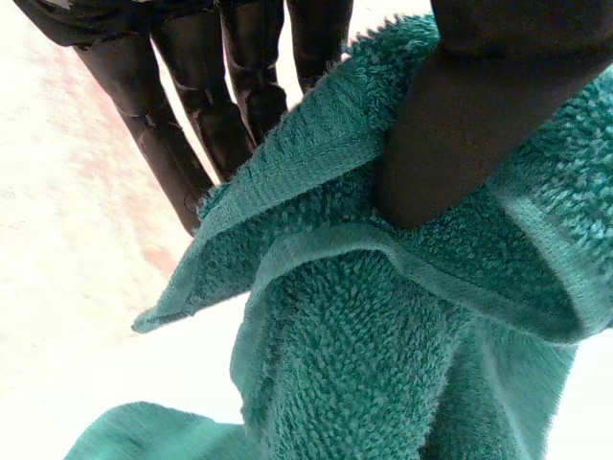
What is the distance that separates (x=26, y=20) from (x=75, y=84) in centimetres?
8.9

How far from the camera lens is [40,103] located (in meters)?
0.495

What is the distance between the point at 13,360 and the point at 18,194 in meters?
0.218

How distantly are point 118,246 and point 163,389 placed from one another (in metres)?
0.256

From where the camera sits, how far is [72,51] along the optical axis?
513mm

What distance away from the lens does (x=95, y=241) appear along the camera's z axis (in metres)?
0.533

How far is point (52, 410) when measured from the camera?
15.84 inches

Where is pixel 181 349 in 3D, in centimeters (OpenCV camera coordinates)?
(-15.9, 14.6, 47.2)

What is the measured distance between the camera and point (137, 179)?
22.06 inches

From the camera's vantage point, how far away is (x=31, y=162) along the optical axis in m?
0.491

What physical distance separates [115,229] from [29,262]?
0.112 metres

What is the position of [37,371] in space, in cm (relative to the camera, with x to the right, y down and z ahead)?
(-36.2, 18.6, 50.0)

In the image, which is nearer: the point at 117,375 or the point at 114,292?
the point at 117,375

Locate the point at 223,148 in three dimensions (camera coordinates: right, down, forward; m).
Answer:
(-0.030, -0.030, 0.134)

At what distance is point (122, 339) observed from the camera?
0.554 m

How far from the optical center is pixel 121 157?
1.797 ft

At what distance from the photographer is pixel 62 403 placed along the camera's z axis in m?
0.412

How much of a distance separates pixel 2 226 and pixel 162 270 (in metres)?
0.207

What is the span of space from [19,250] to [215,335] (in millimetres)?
279

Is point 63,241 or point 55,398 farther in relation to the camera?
point 63,241
